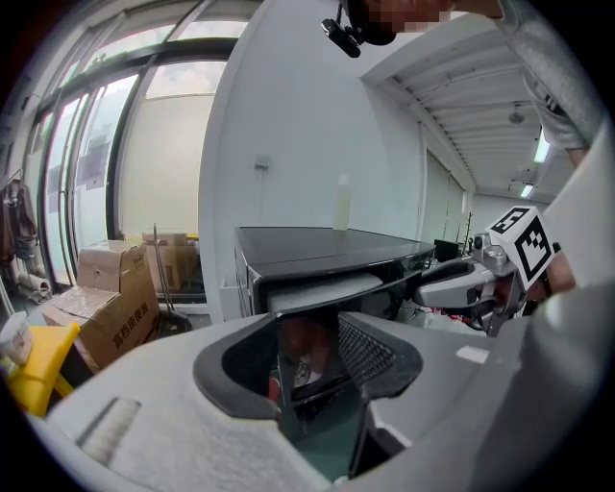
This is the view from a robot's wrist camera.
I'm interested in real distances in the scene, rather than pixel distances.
how far between pixel 340,204 and pixel 288,154
The distance is about 55.1 centimetres.

How far is it from pixel 226,316 over to pixel 396,160?
approx 201.6 centimetres

Pixel 226,316 is how far from the camera?
It's about 75.8 centimetres away.

Compare the depth of pixel 396,160 and pixel 268,185; which is closer to the camera?
Should be pixel 268,185.

